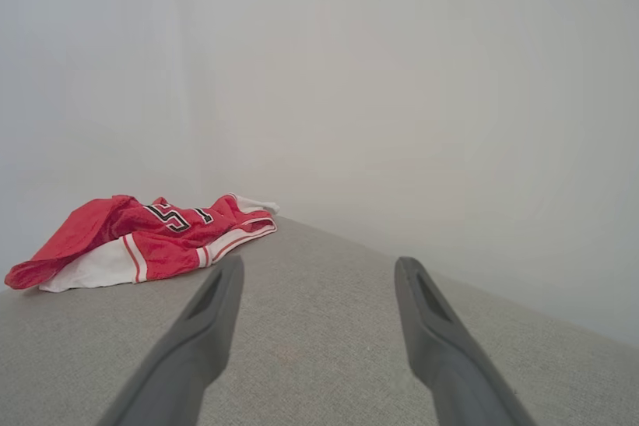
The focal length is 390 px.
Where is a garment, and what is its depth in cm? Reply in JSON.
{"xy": [123, 241], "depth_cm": 45.7}
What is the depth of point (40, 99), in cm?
79.3
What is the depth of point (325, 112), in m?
0.722
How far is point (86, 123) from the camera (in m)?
0.867
